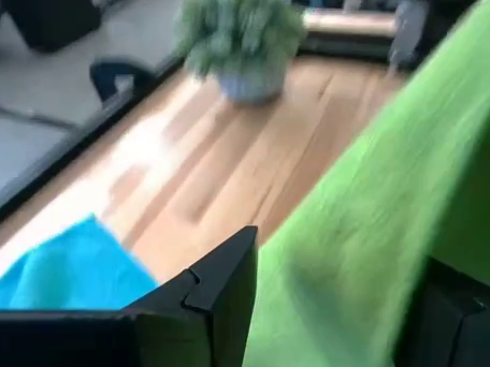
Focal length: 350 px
To line up with the cloth at (76, 273), the gripper must shift left.
The approach depth from the fingertips to the cloth at (76, 273) is about 14.3 cm.
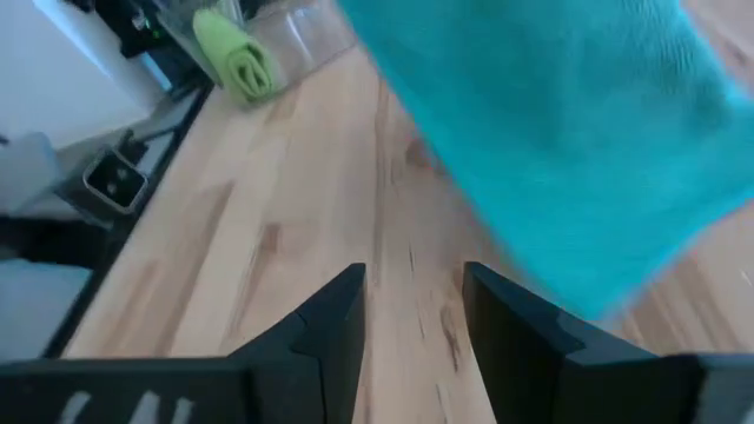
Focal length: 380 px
To line up with the lime green towel at (237, 54), the gripper must shift left.
The approach depth from the fingertips to the lime green towel at (237, 54) is about 29.2 cm.
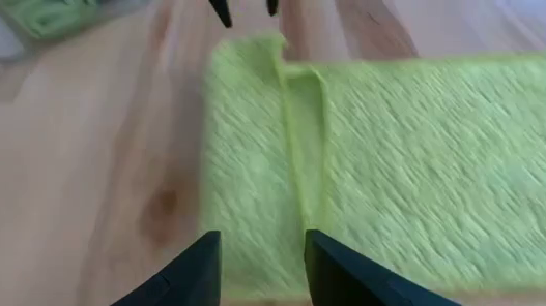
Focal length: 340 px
To line up with the lime green towel at (396, 154), the gripper must shift right.
The approach depth from the fingertips to the lime green towel at (396, 154) is about 7.1 cm.
